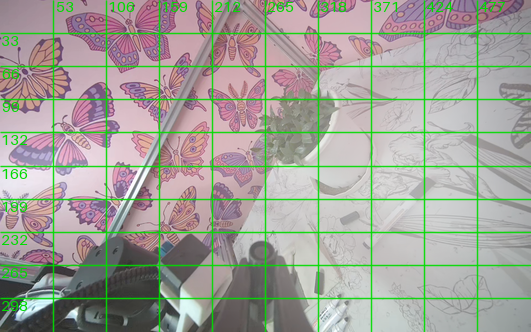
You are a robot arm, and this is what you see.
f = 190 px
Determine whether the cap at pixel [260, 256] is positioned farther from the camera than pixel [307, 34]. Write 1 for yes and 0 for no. 0
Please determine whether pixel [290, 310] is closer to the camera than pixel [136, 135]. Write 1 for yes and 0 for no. 1
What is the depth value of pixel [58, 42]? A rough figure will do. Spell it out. Fifty centimetres
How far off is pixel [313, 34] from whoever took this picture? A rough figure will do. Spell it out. Fifty-eight centimetres
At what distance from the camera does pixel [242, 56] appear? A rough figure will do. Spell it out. Sixty-six centimetres
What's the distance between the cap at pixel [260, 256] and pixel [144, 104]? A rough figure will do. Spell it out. Sixty-six centimetres
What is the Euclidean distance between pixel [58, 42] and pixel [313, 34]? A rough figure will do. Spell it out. Seventy-two centimetres
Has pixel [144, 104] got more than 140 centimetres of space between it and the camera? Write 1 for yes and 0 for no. 0
